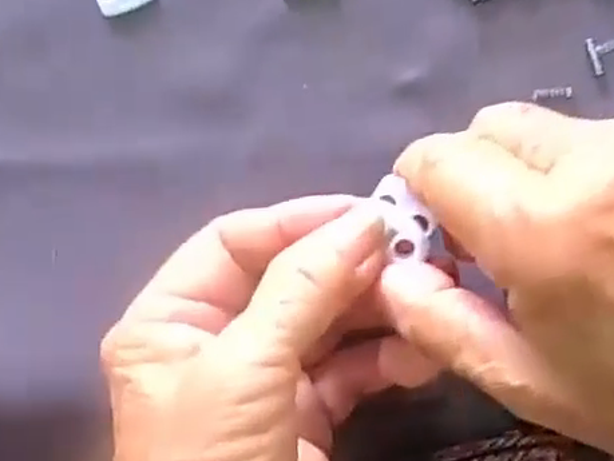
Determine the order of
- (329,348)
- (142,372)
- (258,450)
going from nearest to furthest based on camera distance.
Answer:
1. (258,450)
2. (142,372)
3. (329,348)

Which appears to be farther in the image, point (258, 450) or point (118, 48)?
point (118, 48)

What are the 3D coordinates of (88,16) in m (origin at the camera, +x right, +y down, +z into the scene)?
(-0.068, -0.067, 0.266)

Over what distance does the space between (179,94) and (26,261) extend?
0.230 feet

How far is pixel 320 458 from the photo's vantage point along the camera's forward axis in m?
0.249

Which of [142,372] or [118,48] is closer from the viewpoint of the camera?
[142,372]

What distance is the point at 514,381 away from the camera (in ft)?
0.647

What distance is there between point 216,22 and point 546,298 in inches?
5.60

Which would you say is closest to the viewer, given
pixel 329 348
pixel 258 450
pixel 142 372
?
pixel 258 450

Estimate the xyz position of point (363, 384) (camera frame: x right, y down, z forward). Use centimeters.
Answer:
(1.7, 4.6, 26.2)

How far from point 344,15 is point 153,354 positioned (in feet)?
0.392

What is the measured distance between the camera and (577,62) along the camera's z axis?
10.42 inches

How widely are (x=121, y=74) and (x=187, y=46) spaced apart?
0.023m

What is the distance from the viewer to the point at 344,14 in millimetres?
267

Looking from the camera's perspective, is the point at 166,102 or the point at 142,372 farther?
the point at 166,102

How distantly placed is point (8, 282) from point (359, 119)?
0.391ft

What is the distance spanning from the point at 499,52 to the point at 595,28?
30mm

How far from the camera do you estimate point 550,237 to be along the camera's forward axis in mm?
172

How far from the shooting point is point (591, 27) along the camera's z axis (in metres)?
0.264

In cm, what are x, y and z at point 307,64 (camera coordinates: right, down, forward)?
(0.0, -5.2, 26.7)

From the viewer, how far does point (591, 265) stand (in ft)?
0.559

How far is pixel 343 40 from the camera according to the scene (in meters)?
0.267

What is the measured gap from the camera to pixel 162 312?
23.4 centimetres
